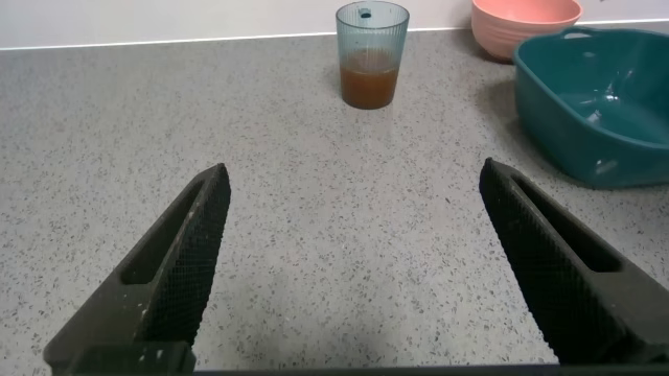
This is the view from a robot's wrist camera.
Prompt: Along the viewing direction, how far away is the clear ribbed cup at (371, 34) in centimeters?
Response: About 36.2 cm.

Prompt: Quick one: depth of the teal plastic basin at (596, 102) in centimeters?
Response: About 41.9 cm.

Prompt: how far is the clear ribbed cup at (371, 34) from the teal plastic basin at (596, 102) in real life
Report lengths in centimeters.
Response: About 30.1 cm.

